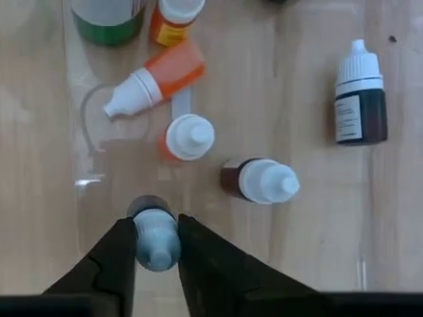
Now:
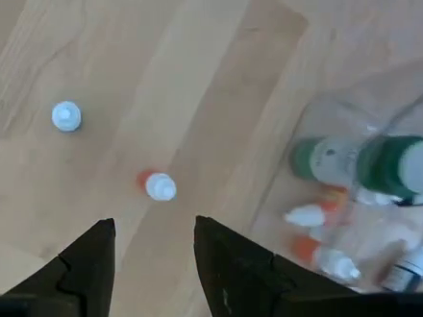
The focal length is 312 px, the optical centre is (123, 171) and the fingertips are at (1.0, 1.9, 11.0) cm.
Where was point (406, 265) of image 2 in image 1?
[347, 88]
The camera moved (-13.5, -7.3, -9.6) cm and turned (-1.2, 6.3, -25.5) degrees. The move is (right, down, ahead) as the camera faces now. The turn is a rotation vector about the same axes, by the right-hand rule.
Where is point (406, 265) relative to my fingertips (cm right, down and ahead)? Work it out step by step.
Same point in image 1: (347, 88)
Lens distortion: small
Without the rotation = (347, 88) rotated by (1.2, -6.3, 25.5) degrees = (314, 178)
Parallax in x = 314 - 406 = -92 px
Pixels from centre = 314 - 123 = 191 px
Depth = (focal length · move right - pixels from centre · move ahead) / parallax = (312 · (-13.5) - 191 · (-9.6)) / (-92) = (-4212 - (-1833.6)) / (-92) = -2378.4 / (-92) = 25.9 cm
Right of the camera ≈ 23.7 cm
Down from the camera ≈ 7.9 cm
From the fingertips = (right, down, depth) - fingertips = (23.7, 7.9, 25.9) - (1.0, 1.9, 11.0) = (22.7, 6.0, 14.9) cm
Is that point where the fingertips would close? no
